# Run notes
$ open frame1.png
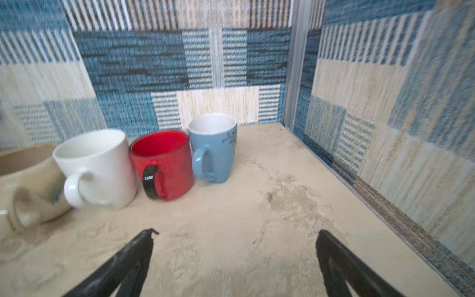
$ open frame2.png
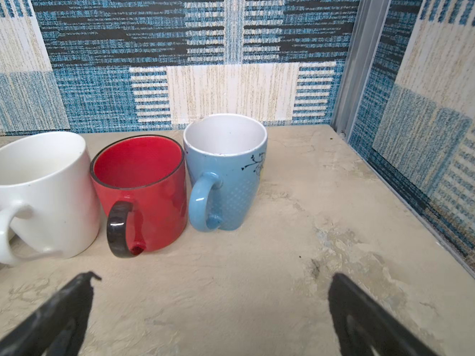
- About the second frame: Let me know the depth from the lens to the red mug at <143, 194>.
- I'd say 202 mm.
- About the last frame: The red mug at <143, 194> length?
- It's 115 mm long.
